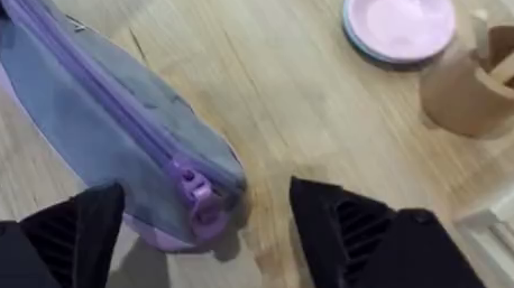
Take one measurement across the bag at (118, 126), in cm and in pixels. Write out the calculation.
True size ~ 17.8 cm
Edges: (6, 19), (225, 227)
Size in pixels = sqrt((225 - 6)**2 + (227 - 19)**2) = 302 px
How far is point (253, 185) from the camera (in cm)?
28.5
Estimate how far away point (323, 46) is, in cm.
31.9
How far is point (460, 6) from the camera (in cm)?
33.1
